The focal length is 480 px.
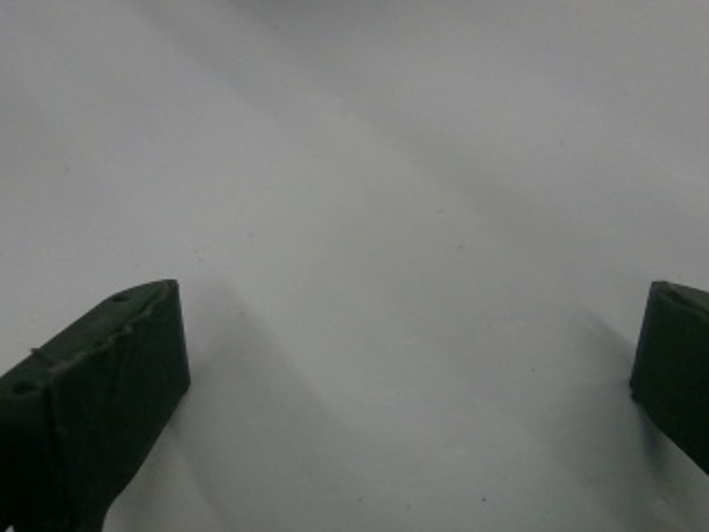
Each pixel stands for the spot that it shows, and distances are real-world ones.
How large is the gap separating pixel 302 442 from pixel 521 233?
7.1cm

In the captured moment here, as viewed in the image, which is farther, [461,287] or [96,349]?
[461,287]

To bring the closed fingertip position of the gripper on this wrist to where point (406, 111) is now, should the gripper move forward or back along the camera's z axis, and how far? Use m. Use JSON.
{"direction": "forward", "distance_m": 0.025}

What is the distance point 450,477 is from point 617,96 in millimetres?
113

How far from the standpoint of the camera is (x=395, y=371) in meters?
0.109

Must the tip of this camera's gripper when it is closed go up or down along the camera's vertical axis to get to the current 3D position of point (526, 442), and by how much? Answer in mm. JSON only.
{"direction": "down", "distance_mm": 30}

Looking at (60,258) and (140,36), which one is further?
(140,36)

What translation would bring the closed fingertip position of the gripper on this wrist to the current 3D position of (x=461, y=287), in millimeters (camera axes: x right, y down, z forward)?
(15, -1, 3)

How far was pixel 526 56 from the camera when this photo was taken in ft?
0.467

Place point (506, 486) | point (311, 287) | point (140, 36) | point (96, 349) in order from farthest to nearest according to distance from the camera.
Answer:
point (140, 36), point (311, 287), point (506, 486), point (96, 349)

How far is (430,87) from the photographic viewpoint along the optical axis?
0.139 metres

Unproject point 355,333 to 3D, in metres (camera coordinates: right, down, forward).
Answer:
(0.000, 0.016, 0.114)

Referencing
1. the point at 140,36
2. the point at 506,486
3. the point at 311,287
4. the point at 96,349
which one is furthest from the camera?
the point at 140,36

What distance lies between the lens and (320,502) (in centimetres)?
9.9

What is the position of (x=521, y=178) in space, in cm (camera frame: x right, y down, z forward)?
(4.4, -2.3, 12.5)

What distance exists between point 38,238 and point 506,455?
0.421 ft

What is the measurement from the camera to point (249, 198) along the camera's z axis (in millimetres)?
131

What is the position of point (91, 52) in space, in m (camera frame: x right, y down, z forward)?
(-0.083, -0.067, 0.152)

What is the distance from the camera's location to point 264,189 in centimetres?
13.1

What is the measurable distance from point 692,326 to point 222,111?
123 mm

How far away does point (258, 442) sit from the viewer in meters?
0.105

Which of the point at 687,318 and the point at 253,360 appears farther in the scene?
the point at 253,360

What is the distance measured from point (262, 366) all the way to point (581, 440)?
2.83 inches

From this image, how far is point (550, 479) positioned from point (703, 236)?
70mm

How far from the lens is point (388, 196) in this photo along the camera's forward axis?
128 mm

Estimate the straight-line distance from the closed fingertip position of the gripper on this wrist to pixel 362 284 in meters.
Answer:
0.011

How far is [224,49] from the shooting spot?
0.148 meters
